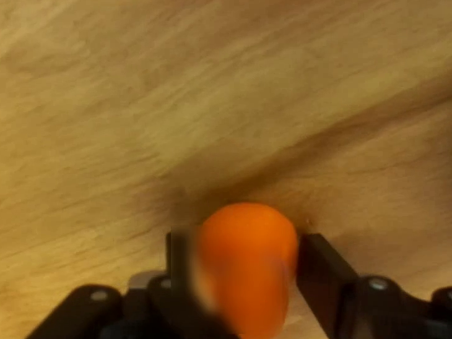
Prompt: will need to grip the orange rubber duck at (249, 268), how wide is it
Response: 3.4 centimetres

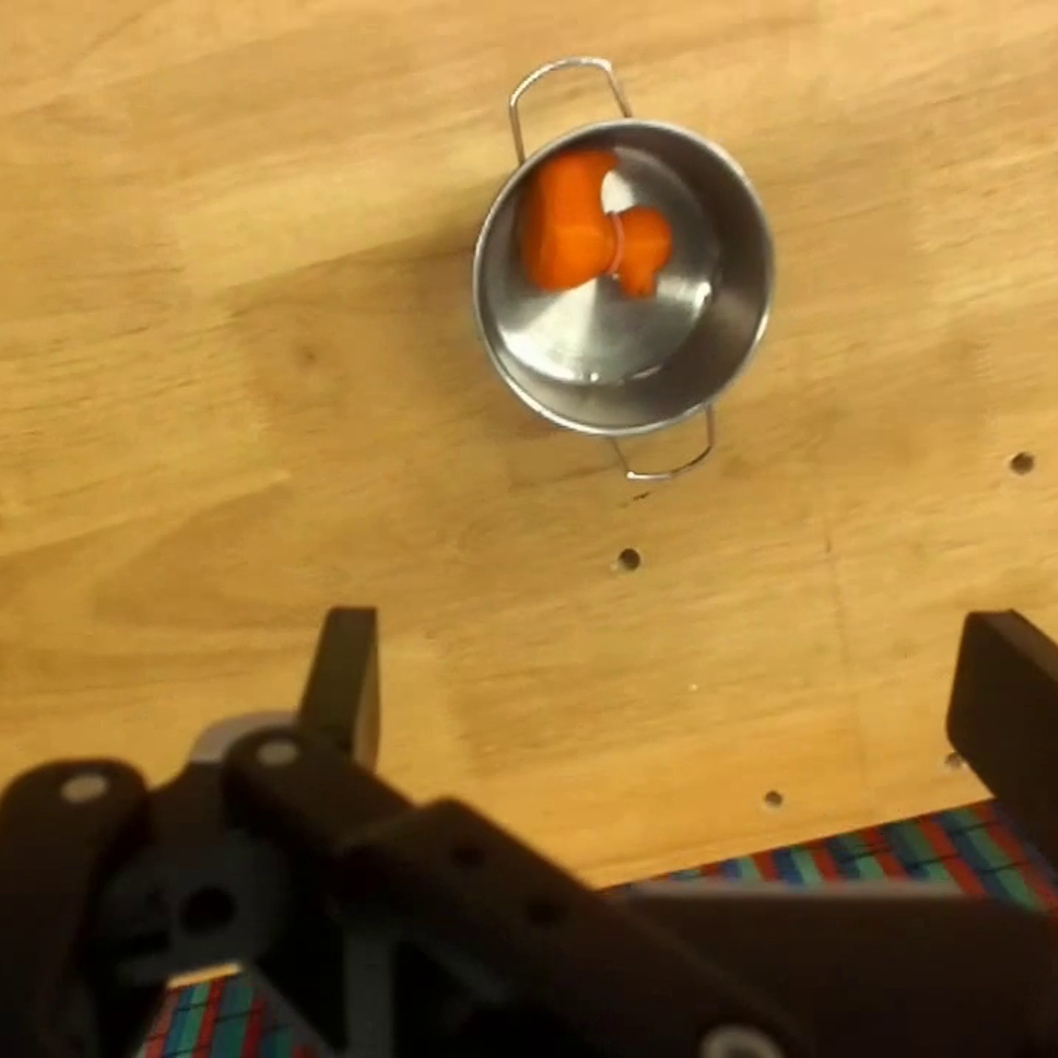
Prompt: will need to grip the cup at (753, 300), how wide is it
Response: 10.4 centimetres

